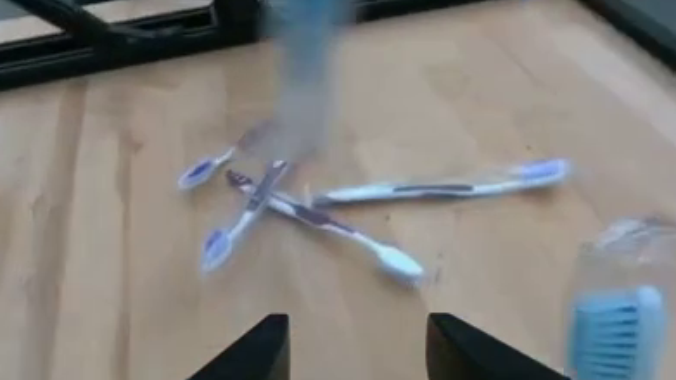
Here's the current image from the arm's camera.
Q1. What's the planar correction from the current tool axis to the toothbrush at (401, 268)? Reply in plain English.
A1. Move the gripper 5.2 cm right and 9.0 cm down.

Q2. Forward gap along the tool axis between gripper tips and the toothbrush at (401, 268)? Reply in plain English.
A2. About 23.6 cm, forward only.

